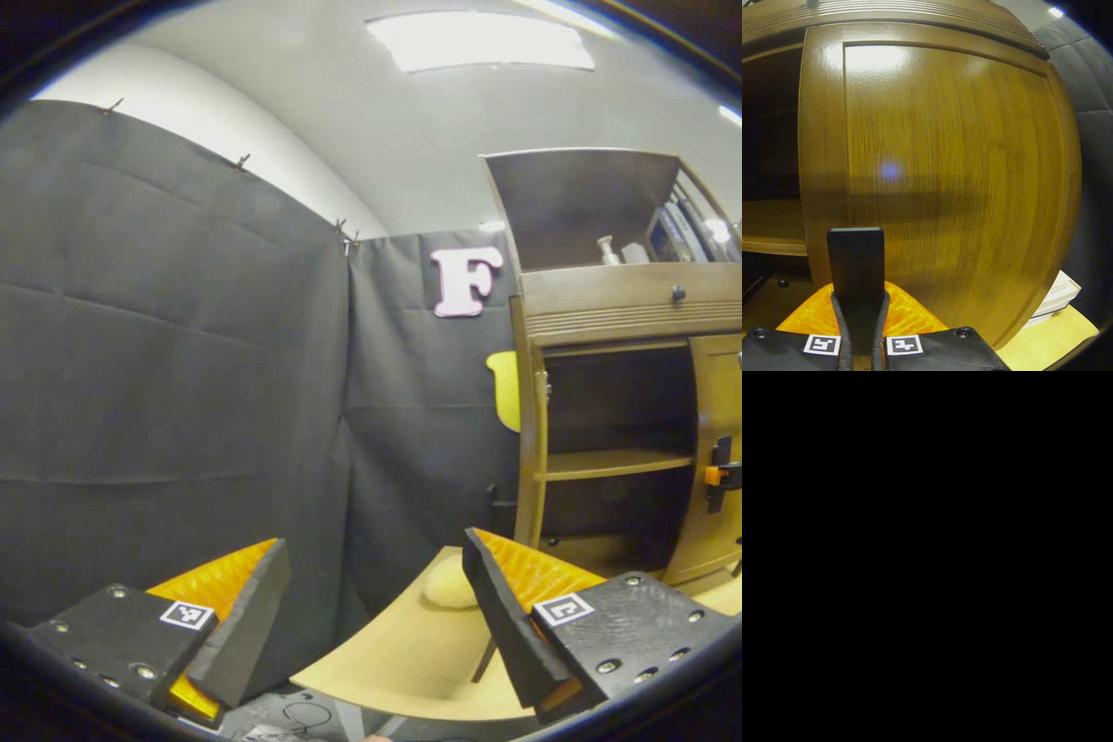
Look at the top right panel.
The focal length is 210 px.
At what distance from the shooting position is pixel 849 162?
0.410 feet

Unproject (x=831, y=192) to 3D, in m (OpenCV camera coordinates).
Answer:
(-0.064, 0.005, 0.123)

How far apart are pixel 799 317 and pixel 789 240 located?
0.321ft

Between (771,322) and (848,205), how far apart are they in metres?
0.38

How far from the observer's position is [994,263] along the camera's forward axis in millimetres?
164

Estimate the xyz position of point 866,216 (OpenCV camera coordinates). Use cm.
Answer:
(-4.1, 2.4, 13.1)

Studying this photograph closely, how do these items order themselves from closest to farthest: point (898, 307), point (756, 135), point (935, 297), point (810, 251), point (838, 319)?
point (838, 319)
point (898, 307)
point (810, 251)
point (935, 297)
point (756, 135)

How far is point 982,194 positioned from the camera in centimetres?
15.1

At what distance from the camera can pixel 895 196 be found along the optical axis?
0.443ft

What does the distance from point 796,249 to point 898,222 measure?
8.8 centimetres

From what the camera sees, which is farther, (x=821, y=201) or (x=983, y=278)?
(x=983, y=278)

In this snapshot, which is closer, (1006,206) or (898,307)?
(898,307)

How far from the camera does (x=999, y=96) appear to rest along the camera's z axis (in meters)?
0.15

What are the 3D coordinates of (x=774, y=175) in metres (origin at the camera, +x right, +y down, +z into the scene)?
(-0.357, -0.032, 0.379)

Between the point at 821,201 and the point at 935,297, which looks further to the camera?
the point at 935,297

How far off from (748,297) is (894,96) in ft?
1.75

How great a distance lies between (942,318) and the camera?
161 millimetres

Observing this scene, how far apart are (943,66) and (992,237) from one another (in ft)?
0.51

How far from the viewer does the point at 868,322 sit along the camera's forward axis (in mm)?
70

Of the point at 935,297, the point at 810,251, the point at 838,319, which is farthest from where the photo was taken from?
the point at 935,297

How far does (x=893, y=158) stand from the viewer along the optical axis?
0.434 feet

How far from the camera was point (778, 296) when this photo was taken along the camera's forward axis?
1.006 feet

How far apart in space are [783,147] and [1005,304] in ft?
1.77
